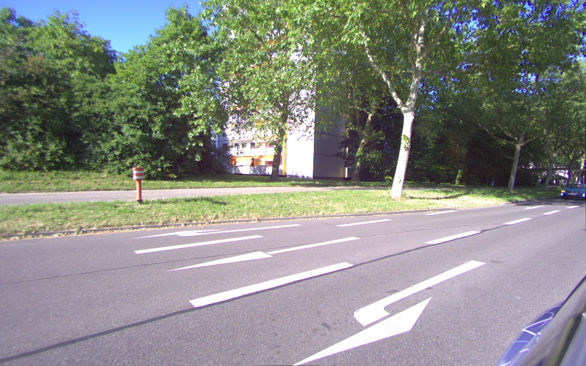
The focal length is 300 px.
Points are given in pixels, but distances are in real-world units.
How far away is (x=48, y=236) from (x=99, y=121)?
446 inches

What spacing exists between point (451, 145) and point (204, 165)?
104 ft

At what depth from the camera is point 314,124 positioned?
128 ft

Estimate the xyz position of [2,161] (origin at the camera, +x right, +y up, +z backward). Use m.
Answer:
(-13.14, 0.80, -13.89)

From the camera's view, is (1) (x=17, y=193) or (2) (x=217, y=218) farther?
(1) (x=17, y=193)

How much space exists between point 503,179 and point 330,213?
64432mm

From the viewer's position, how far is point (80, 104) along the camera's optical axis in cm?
1640

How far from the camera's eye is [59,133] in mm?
16266

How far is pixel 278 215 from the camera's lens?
426 inches

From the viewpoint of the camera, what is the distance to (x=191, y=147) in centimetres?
1947

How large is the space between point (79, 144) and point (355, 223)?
51.7 feet

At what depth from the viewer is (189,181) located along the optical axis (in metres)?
17.7

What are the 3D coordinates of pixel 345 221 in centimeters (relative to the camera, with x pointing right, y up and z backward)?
(194, -140, -1038)

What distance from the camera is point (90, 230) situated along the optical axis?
25.4 feet

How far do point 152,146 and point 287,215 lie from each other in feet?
35.4

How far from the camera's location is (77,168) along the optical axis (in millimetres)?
15790

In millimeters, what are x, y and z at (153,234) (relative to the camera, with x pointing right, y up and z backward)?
(-3417, -1331, -7638)

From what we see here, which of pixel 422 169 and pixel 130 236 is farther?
pixel 422 169

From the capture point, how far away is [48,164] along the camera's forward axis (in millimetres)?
14889

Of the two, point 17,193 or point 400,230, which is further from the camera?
point 17,193

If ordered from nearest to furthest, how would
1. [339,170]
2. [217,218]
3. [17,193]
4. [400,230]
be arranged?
[400,230] → [217,218] → [17,193] → [339,170]

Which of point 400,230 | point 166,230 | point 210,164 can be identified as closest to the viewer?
point 166,230

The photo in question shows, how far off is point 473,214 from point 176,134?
52.7 ft
